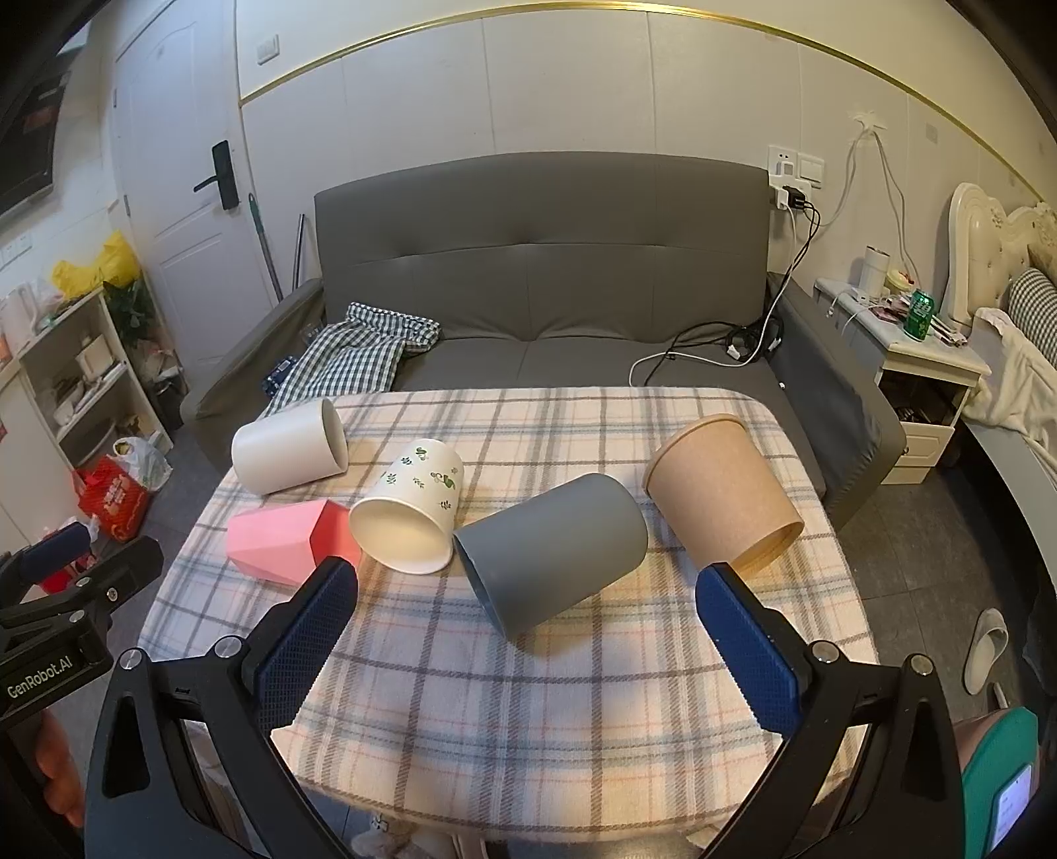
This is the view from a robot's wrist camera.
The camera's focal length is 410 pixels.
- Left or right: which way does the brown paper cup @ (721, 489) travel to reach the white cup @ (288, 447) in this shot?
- left
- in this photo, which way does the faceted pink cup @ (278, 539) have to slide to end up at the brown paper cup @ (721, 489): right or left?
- right
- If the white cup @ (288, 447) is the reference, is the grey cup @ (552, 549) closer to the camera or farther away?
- closer
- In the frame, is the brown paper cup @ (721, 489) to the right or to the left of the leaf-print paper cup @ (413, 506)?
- right
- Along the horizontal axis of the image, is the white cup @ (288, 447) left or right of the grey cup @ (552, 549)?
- left
